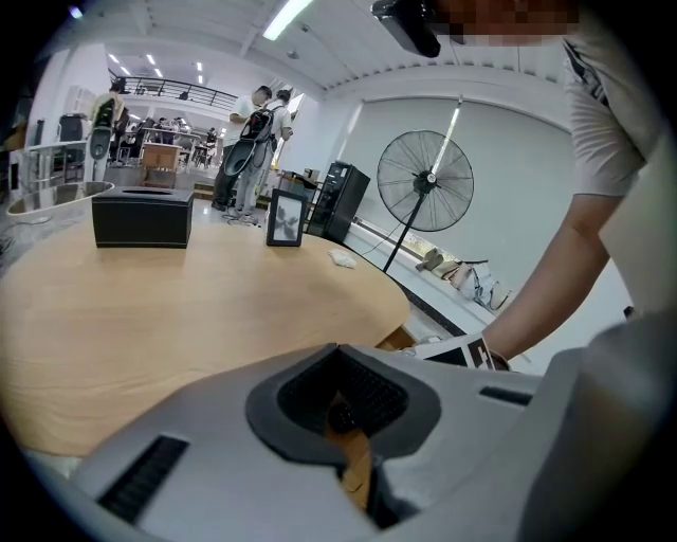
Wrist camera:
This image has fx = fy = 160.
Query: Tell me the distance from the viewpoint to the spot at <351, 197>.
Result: About 1.91 meters.
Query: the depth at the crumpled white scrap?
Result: About 0.49 meters.
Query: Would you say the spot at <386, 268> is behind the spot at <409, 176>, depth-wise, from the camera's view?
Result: Yep.
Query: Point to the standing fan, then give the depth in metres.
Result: <425, 181>, 1.04 meters
